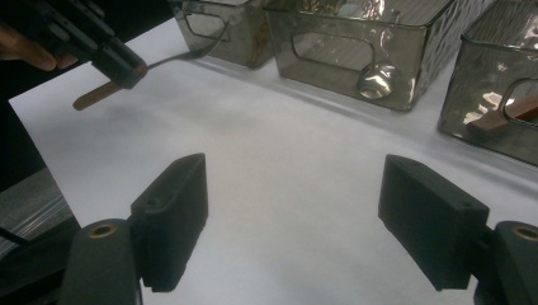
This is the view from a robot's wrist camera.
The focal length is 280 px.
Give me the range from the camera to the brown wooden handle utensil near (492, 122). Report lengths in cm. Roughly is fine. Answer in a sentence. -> It's roughly 18 cm from the lens.
